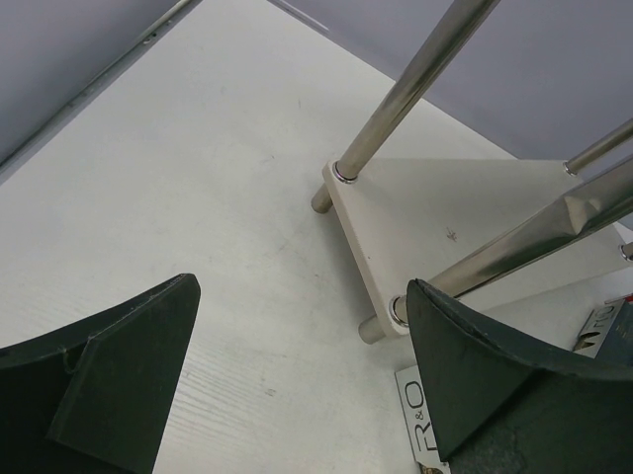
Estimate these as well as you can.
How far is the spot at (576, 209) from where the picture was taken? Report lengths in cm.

22.1 centimeters

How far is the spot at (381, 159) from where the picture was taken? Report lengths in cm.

45.1 centimeters

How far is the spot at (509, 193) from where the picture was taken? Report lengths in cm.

53.2 centimeters

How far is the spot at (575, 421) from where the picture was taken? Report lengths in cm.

5.8 centimeters

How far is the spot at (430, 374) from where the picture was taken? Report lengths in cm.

12.2 centimeters

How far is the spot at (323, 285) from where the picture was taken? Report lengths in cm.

41.5 centimeters

